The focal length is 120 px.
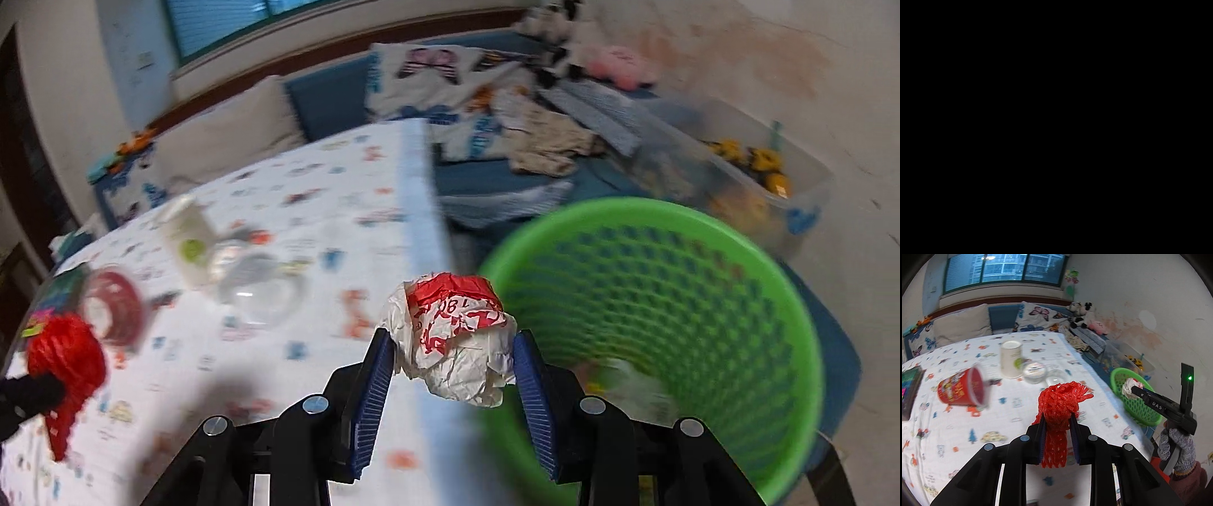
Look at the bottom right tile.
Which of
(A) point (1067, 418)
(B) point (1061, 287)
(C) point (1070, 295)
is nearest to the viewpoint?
(A) point (1067, 418)

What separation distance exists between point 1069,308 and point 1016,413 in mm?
1424

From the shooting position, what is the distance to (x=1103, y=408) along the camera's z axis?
0.949 feet

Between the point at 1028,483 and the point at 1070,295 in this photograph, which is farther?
the point at 1070,295

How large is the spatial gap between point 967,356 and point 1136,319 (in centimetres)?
125.3

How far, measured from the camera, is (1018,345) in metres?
0.266

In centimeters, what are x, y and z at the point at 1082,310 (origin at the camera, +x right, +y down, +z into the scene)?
(29.0, -86.7, 114.5)

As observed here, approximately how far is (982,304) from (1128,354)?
1453 millimetres

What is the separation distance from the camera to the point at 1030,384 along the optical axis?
0.976 feet

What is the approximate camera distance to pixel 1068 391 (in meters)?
0.137

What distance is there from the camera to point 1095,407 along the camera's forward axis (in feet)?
0.938

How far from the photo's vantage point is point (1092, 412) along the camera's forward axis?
0.899 ft

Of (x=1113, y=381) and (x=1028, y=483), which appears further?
(x=1113, y=381)

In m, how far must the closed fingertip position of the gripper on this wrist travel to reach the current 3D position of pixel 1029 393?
0.161

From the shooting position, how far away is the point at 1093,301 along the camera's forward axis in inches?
45.37

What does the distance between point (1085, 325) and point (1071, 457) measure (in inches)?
50.69

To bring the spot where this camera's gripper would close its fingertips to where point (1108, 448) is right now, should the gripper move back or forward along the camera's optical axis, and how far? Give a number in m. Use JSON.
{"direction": "back", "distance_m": 0.068}

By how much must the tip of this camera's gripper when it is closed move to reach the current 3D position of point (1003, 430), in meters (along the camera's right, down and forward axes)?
(-0.103, 0.050, 0.069)

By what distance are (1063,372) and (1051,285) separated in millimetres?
2037

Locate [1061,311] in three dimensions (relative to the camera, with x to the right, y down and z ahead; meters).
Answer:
(0.050, -0.881, 1.208)

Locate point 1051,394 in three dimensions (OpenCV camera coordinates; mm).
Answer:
(-6, 8, 126)

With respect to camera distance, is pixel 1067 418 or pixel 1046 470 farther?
pixel 1046 470

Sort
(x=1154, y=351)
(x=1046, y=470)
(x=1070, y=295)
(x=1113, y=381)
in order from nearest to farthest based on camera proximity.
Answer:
1. (x=1046, y=470)
2. (x=1113, y=381)
3. (x=1154, y=351)
4. (x=1070, y=295)

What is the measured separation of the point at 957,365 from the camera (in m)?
0.287

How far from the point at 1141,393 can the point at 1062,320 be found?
1.210 meters

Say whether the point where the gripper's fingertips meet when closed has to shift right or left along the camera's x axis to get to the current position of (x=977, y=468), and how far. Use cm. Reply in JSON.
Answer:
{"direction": "left", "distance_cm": 4.5}

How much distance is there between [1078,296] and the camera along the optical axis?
1.341m
